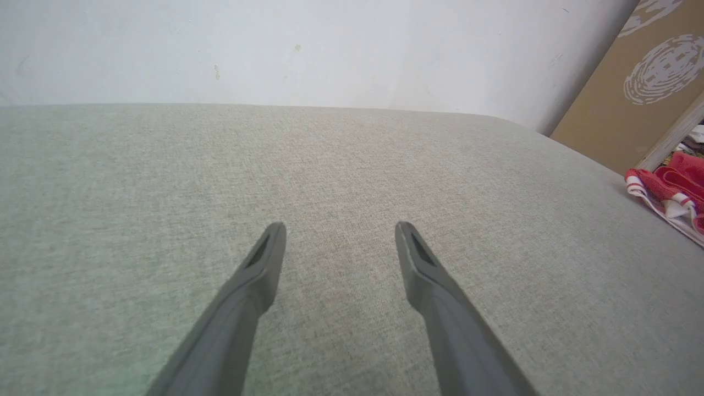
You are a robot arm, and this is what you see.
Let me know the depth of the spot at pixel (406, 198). 7.8 inches
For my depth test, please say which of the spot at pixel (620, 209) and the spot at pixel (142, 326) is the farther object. the spot at pixel (620, 209)
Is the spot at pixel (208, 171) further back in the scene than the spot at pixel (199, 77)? no
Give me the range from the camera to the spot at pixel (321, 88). 19.5 inches
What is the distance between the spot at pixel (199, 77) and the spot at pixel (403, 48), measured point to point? 14.4 inches
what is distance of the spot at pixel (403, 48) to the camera 20.4 inches
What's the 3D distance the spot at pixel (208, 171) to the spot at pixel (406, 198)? 5.5 inches
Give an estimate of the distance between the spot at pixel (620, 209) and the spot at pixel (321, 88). 17.8 inches
